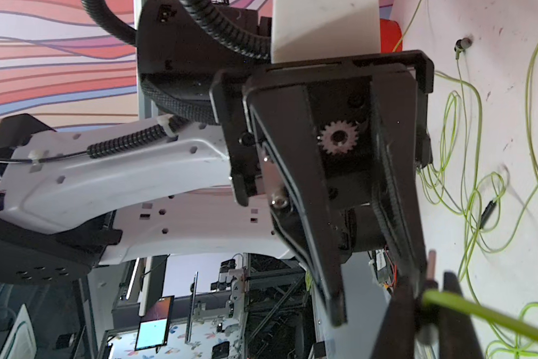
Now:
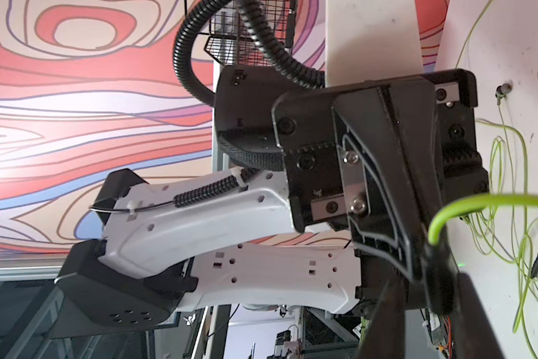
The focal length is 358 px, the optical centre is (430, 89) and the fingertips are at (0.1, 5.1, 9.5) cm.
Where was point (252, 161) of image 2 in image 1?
[184, 112]
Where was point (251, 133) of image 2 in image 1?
[182, 78]
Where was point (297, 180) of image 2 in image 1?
[239, 155]
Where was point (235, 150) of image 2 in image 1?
[163, 97]
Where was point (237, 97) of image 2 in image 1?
[165, 37]
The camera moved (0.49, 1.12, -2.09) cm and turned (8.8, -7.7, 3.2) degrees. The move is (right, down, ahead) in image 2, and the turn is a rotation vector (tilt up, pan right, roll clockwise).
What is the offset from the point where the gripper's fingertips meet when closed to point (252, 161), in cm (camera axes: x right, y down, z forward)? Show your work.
In image 1: (184, 112)
Lens distortion: small, but non-square pixels can throw off triangulation
Depth by eye ≈ 25.0 cm
Right of the camera ≈ -12.4 cm
Down from the camera ≈ 4.7 cm
Offset = (right, down, depth) − fingertips = (-12.4, 4.7, 25.0) − (0.1, 5.1, 9.5) = (-12.5, -0.4, 15.5) cm
Is that point where the fingertips would close? no
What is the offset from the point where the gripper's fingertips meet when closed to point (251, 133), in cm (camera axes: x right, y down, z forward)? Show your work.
In image 1: (182, 78)
Lens distortion: small, but non-square pixels can throw off triangulation
Depth by eye ≈ 23.4 cm
Right of the camera ≈ -11.7 cm
Down from the camera ≈ 2.7 cm
Offset = (right, down, depth) − fingertips = (-11.7, 2.7, 23.4) − (0.1, 5.1, 9.5) = (-11.8, -2.4, 13.9) cm
Is that point where the fingertips would close? no
